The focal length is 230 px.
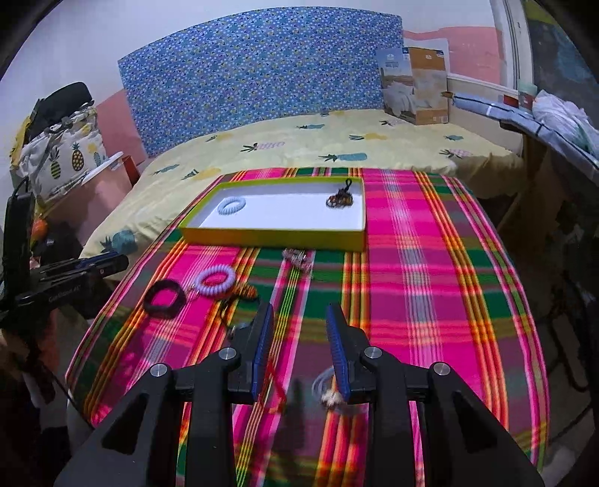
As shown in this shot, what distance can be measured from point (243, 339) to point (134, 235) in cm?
69.5

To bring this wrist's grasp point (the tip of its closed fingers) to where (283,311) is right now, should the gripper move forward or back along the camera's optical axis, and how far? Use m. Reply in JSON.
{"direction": "forward", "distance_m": 0.104}

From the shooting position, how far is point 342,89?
4.129 feet

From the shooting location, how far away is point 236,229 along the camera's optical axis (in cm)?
30.2

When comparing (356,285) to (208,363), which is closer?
(208,363)

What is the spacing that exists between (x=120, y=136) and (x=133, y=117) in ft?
0.525

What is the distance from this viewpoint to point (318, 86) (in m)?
1.227

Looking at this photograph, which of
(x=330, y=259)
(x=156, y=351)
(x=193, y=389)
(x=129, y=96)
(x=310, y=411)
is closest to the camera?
(x=193, y=389)

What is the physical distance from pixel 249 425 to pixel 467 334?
21.9cm

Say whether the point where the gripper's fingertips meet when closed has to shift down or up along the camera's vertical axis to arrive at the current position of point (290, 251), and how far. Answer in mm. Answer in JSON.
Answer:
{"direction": "up", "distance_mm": 36}

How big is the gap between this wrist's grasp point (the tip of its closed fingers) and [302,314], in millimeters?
102

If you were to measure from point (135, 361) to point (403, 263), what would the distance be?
33.8cm

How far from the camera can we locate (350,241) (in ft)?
0.897

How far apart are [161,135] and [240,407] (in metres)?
1.645

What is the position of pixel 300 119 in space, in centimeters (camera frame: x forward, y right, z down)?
(128.5, 1.3, -83.3)

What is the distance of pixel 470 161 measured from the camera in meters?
0.650

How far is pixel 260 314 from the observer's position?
0.345 feet

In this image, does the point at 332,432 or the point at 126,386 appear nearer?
the point at 332,432

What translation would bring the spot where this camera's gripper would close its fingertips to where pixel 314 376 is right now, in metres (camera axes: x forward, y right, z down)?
(0.048, 0.013, 0.071)

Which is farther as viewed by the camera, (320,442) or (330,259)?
(330,259)

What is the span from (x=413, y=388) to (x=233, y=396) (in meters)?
0.062

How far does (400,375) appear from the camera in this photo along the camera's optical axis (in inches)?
2.50

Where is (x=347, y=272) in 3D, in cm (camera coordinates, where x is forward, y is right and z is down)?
(26.1, 5.6, 2.4)

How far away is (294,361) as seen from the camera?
190mm

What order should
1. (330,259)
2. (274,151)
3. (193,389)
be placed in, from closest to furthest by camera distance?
1. (193,389)
2. (330,259)
3. (274,151)

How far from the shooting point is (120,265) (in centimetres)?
19.7

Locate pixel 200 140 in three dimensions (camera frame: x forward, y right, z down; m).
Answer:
(1.233, -0.608, -0.694)
